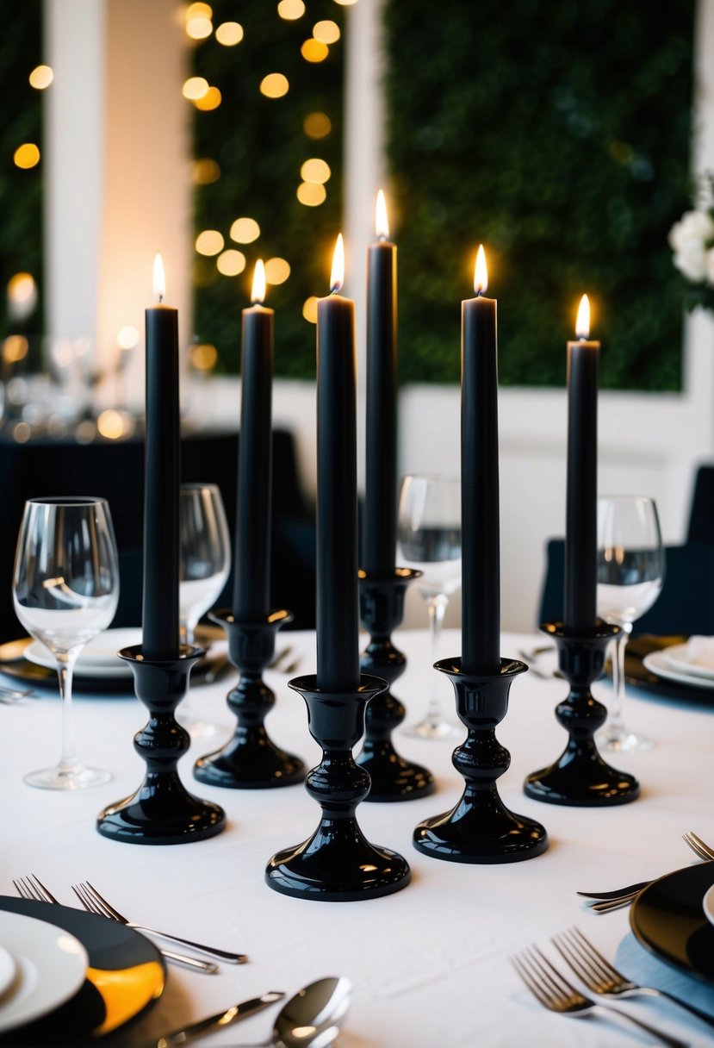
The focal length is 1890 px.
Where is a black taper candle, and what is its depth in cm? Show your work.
Pixel: (336, 493)
Edge pixels: (336, 690), (339, 238)
Span in the image = sqrt((339 - 336)**2 + (690 - 238)**2) = 452 px
Actual span ~ 25.2 cm
Distance = focal length * actual span / span in the image = 1890 * 25.2 / 452 = 105.4 cm
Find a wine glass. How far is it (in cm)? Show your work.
Pixel: (65, 601)
Edge pixels: (65, 789), (67, 496)
Span in the image = sqrt((67 - 65)**2 + (789 - 496)**2) = 293 px
Actual span ~ 19.6 cm
Distance = focal length * actual span / span in the image = 1890 * 19.6 / 293 = 126.4 cm
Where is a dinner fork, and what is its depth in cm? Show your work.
Pixel: (46, 895)
Edge pixels: (15, 881), (216, 970)
Span in the image = sqrt((216 - 15)**2 + (970 - 881)**2) = 220 px
Actual span ~ 12.5 cm
Distance = focal length * actual span / span in the image = 1890 * 12.5 / 220 = 107.4 cm
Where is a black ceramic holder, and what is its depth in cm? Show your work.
Pixel: (387, 704)
Edge pixels: (380, 578), (393, 799)
Span in the image = sqrt((393 - 380)**2 + (799 - 578)**2) = 221 px
Actual span ~ 14.7 cm
Distance = focal length * actual span / span in the image = 1890 * 14.7 / 221 = 125.7 cm
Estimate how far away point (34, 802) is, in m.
1.24
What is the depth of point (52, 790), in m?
1.27
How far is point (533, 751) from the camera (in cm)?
137.1
